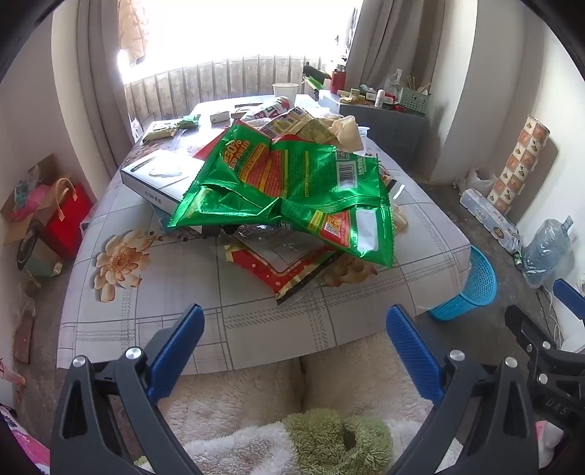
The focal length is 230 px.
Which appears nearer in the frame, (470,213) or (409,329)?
(409,329)

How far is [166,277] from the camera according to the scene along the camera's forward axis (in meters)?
0.220

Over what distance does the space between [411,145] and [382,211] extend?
4.054ft

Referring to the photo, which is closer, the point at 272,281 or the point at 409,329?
the point at 409,329

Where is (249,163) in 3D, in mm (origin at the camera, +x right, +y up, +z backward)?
(-52, 100, -255)

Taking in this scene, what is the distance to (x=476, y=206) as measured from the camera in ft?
3.384

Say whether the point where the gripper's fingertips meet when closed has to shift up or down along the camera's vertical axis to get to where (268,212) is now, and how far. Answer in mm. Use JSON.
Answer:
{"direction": "up", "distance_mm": 64}

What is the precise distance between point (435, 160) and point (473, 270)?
846 millimetres

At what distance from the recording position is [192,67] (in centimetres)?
147.8

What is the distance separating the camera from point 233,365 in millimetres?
177

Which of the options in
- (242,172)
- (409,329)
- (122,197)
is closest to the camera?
(409,329)

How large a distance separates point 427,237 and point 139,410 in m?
0.331

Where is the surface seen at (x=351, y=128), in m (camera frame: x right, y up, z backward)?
(0.075, 0.150, -0.251)

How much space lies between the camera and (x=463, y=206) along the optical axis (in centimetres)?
111.0

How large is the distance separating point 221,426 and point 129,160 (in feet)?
1.790

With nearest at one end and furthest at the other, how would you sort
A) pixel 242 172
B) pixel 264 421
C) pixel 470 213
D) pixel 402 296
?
pixel 264 421, pixel 402 296, pixel 242 172, pixel 470 213

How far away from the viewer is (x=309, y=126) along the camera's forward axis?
0.888 ft

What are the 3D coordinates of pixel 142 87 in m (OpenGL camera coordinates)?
(-1.517, 1.594, -1.449)

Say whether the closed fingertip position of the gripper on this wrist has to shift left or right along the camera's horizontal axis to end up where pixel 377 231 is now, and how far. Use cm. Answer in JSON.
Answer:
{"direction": "right", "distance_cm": 7.8}

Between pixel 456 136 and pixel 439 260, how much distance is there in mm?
1278

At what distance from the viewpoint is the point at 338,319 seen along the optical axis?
20.7 cm

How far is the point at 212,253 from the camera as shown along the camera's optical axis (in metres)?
0.244

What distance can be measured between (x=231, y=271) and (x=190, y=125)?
480 millimetres

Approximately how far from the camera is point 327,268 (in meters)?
0.237

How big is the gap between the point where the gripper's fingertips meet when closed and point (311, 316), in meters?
0.083

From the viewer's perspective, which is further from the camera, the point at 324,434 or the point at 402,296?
the point at 402,296

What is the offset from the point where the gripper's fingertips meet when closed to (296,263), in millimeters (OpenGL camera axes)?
(4, 18, -80)
